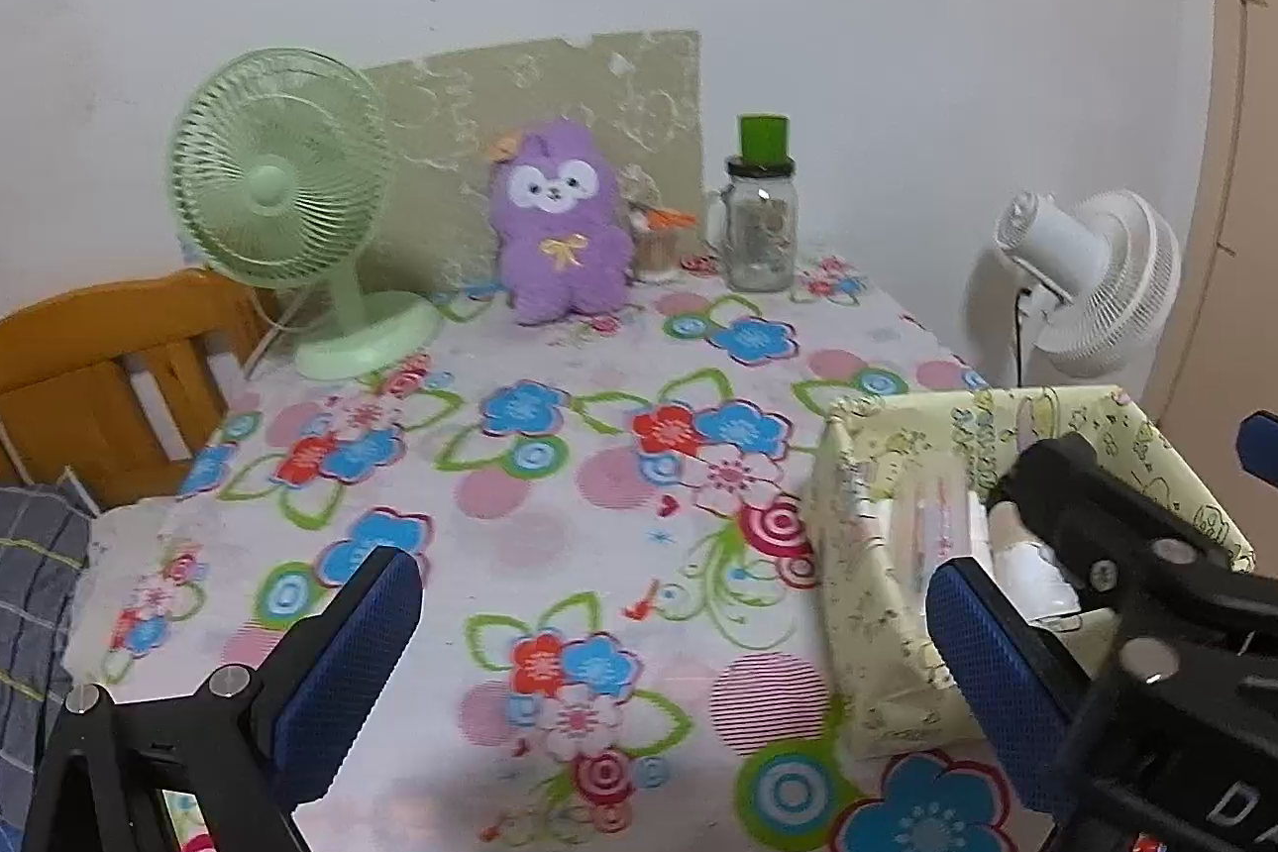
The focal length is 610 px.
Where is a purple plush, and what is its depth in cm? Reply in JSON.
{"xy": [556, 197], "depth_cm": 60.0}
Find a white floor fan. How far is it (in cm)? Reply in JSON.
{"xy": [1101, 265], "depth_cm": 67.8}
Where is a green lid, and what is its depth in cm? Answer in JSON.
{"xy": [765, 135], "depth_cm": 57.9}
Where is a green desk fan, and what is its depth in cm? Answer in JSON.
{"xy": [280, 158], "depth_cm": 39.5}
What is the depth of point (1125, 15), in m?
0.687
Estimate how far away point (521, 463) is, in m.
0.431
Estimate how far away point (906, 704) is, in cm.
19.0
